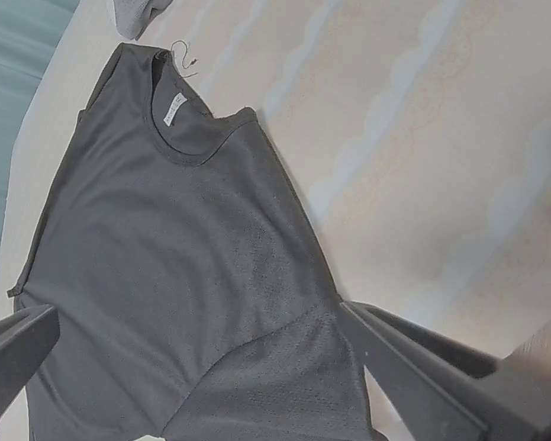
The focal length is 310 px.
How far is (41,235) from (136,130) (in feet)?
1.201

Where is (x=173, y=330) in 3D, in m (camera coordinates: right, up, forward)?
(-0.073, -0.086, 0.224)

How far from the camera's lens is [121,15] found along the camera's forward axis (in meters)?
0.344

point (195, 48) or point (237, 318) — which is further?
point (195, 48)

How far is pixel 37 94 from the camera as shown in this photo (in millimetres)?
946

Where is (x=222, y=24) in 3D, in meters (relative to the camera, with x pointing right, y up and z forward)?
(-0.042, 0.183, 0.249)

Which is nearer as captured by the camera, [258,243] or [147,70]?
[258,243]

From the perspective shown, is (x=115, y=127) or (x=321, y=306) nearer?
(x=321, y=306)

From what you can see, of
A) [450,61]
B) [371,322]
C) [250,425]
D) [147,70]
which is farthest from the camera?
[147,70]

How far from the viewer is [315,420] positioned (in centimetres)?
15.0

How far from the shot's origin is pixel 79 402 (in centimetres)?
29.5

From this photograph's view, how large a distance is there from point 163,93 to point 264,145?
0.531 feet

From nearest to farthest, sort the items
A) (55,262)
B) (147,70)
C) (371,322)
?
(371,322) < (147,70) < (55,262)

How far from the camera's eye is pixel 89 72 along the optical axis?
0.489 metres

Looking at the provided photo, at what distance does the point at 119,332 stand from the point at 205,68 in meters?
0.269

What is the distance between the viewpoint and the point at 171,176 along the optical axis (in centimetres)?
25.7

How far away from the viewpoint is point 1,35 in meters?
0.959

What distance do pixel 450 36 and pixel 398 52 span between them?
0.098 feet

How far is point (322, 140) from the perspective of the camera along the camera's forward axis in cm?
18.1

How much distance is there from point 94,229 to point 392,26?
0.369 metres

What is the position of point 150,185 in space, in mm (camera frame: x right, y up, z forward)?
(-119, 31, 276)

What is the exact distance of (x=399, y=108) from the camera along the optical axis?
15.4 centimetres

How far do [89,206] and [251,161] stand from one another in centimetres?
28.2
